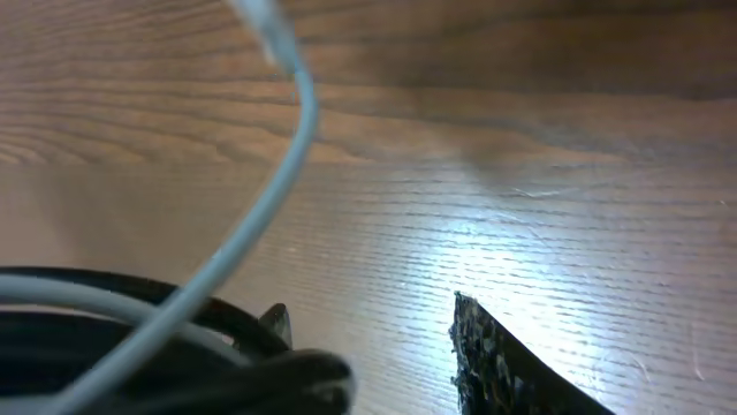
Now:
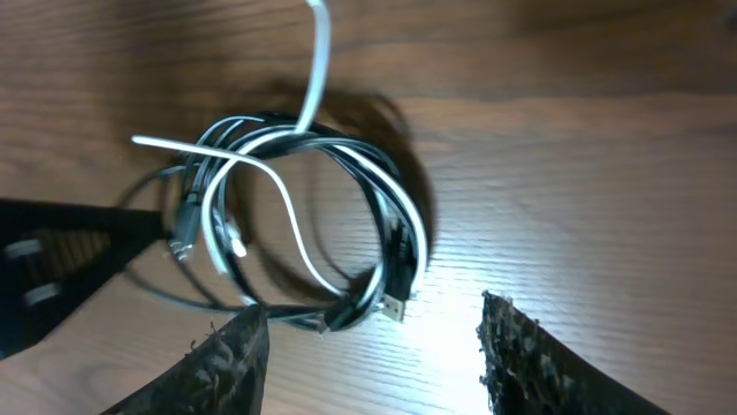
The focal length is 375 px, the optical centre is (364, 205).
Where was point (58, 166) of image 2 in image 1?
[125, 161]
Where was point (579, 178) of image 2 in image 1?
out of view
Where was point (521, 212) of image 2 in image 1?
[729, 254]
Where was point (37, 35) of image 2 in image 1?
[105, 19]
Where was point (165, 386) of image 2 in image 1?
on the gripper
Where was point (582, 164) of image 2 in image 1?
out of view
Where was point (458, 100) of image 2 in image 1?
[646, 98]
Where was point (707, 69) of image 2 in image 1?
out of view
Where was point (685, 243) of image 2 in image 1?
out of view
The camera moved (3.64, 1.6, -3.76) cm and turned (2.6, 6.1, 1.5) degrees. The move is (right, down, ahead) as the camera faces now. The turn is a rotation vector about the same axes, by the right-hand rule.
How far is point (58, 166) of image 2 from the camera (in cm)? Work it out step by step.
In image 1: (125, 161)
Lens distortion: small
With the camera's turn undone = (125, 161) rotated by (-2.6, -6.1, -1.5) degrees = (65, 183)
Shift in y = 183 - 166 = 17 px
Pixels from centre = 183 - 205 = -22 px
Depth = (focal length · move down - pixels from centre · move ahead) / shift = (375 · 1.6 - (-22) · (-3.76)) / 17 = (600 - 82.72) / 17 = 517.28 / 17 = 30.4 cm
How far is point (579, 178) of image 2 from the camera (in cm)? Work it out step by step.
In image 1: out of view, so can't triangulate
Estimated depth ≈ 16.2 cm
